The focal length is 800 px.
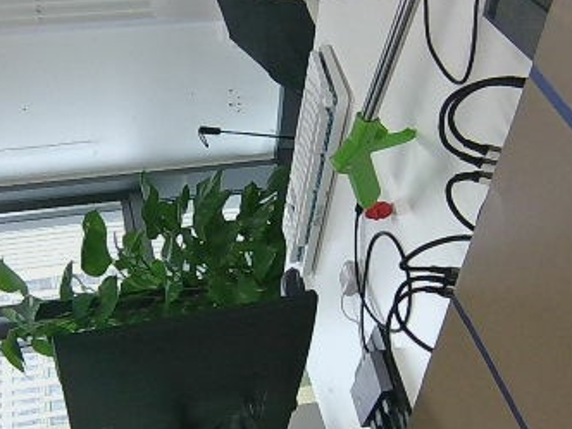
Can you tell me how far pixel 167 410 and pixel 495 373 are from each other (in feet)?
1.654

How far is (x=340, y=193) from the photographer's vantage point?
4.204 ft

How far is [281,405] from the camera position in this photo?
1.105 meters

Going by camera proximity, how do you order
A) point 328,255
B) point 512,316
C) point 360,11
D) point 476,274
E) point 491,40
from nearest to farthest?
point 512,316
point 476,274
point 491,40
point 360,11
point 328,255

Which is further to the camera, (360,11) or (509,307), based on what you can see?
(360,11)

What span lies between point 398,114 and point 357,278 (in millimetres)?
305

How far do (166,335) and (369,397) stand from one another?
0.367 meters

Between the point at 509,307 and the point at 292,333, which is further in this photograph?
the point at 292,333

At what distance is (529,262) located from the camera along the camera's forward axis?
607 mm

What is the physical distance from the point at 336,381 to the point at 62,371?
1.945 feet

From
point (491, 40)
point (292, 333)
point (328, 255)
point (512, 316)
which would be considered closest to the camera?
point (512, 316)

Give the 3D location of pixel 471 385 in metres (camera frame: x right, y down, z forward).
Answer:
(0.166, 0.153, 0.723)

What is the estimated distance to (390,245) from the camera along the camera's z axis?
3.575ft

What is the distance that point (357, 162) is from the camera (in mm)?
932

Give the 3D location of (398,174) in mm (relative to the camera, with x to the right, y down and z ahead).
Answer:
(143, -50, 1032)

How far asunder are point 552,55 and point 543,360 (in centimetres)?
22.2

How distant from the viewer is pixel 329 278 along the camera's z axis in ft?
4.511

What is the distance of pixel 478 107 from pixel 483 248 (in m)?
0.169

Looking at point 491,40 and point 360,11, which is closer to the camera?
point 491,40

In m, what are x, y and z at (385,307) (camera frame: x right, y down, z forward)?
(0.139, 0.131, 1.129)

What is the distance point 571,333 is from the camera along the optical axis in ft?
1.860

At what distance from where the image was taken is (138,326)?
0.899 meters

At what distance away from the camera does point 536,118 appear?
0.581 metres
